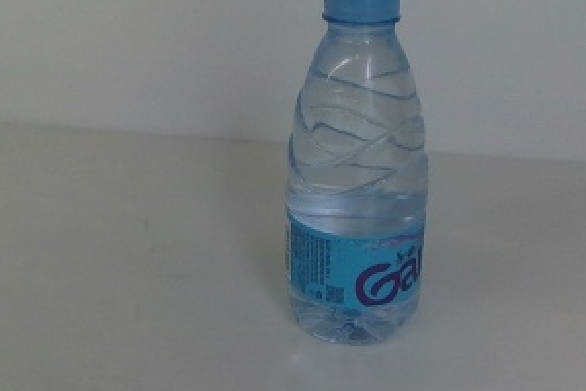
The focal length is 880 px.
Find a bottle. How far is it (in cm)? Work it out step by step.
Position in the image: (358, 182)
Edge pixels: (290, 158), (424, 158)
Size in pixels = 424 - 290 = 134 px
Physical size ≈ 6.1 cm
Depth = focal length · physical size / size in pixels = 880 · 6.1 / 134 = 40.1 cm
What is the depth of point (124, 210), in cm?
54.8
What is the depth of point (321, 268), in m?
0.40
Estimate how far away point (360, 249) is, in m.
0.39
